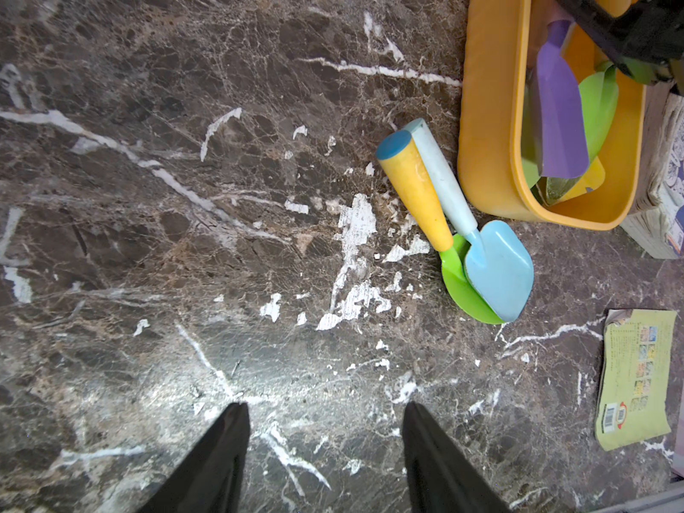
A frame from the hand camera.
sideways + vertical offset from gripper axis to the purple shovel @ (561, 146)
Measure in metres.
right by 0.181, then up by 0.058

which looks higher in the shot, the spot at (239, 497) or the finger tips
the finger tips

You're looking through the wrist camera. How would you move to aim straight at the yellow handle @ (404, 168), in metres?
right by 0.052, then up by 0.051

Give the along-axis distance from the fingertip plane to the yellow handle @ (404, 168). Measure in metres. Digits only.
0.129

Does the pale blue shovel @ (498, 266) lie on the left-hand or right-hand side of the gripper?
right

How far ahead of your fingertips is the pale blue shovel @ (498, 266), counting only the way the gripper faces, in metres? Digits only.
0.176

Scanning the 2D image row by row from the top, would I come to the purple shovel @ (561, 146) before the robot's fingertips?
yes

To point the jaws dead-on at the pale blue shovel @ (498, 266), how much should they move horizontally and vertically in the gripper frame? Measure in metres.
right by 0.164, then down by 0.043

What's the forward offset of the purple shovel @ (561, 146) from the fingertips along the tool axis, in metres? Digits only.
0.169

